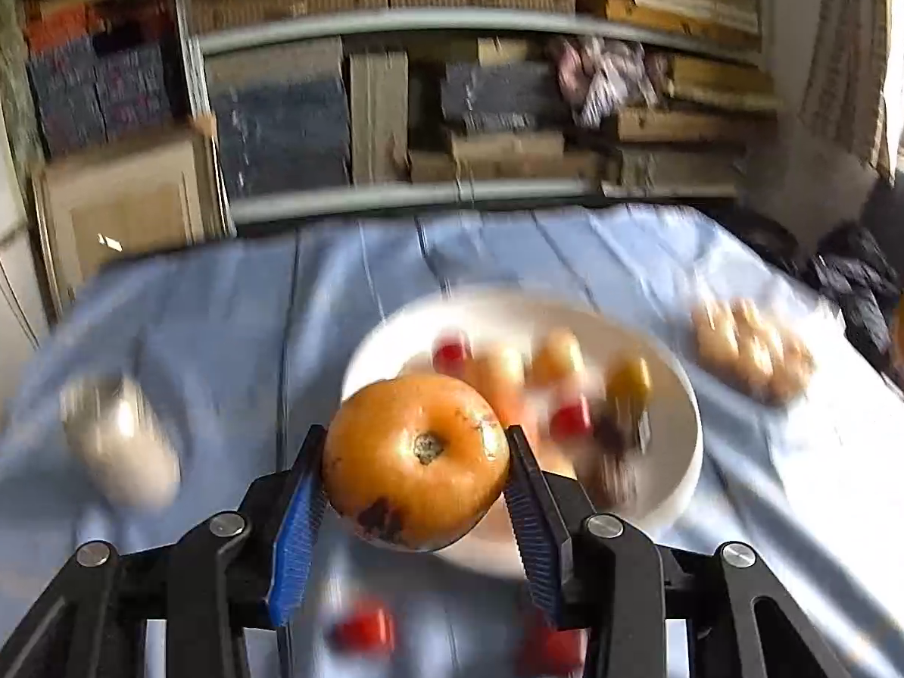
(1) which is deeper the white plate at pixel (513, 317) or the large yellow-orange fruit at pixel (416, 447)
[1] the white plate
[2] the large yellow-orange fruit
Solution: [1]
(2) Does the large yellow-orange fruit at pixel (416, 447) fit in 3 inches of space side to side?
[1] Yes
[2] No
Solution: [1]
